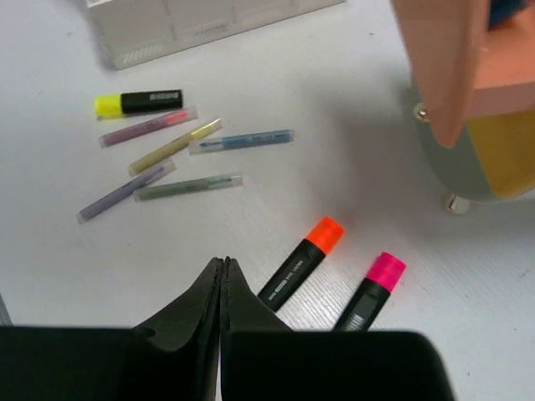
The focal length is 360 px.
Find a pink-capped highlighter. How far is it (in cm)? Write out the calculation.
Pixel: (373, 291)
Endpoints: (358, 289), (383, 305)
Apparent size = √((383 − 358)² + (305 − 289)²) = 30 px
True size ≈ 2.5 cm
Distance from the camera = focal length × true size / apparent size = 360 × 2.5 / 30 = 30.0 cm
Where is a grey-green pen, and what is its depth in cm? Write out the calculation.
Pixel: (225, 180)
Endpoints: (134, 194), (242, 178)
Apparent size = √((242 − 134)² + (194 − 178)²) = 109 px
True size ≈ 11.9 cm
Distance from the camera = focal length × true size / apparent size = 360 × 11.9 / 109 = 39.3 cm
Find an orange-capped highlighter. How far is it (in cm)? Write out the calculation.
Pixel: (326, 235)
Endpoints: (291, 255), (311, 272)
Apparent size = √((311 − 291)² + (272 − 255)²) = 26 px
True size ≈ 2.5 cm
Distance from the camera = focal length × true size / apparent size = 360 × 2.5 / 26 = 34.6 cm
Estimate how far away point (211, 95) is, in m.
0.443
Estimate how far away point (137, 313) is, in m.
0.348
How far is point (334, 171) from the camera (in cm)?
39.3
